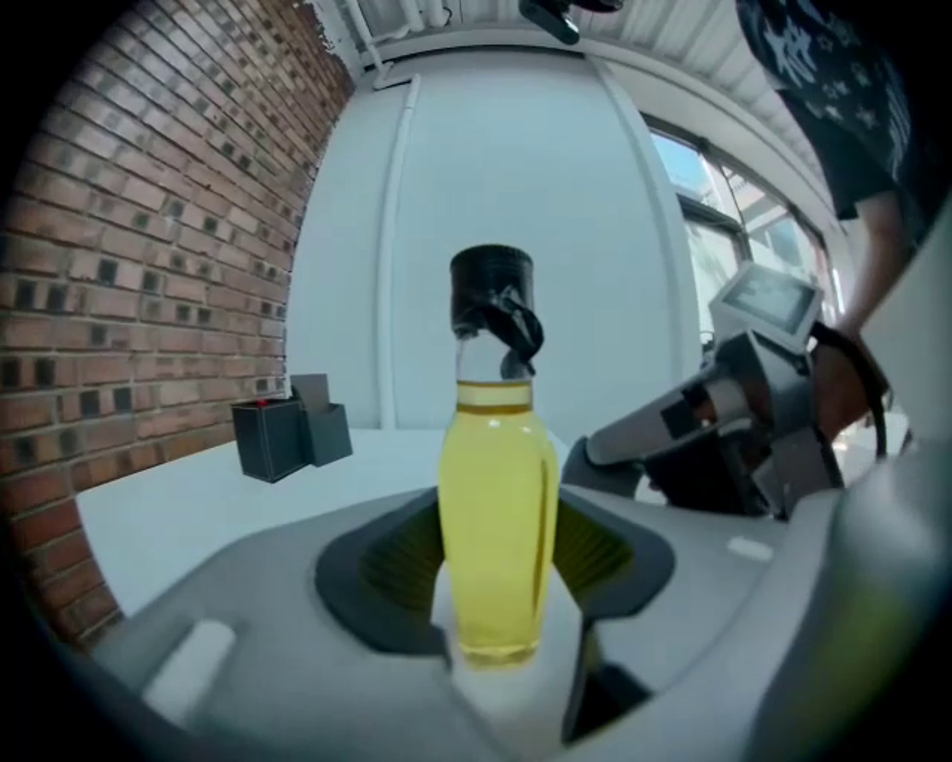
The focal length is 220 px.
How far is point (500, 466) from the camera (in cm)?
9.0
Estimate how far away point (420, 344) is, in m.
0.587
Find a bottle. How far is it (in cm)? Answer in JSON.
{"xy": [497, 488], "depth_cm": 9.0}
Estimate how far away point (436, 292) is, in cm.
58.0
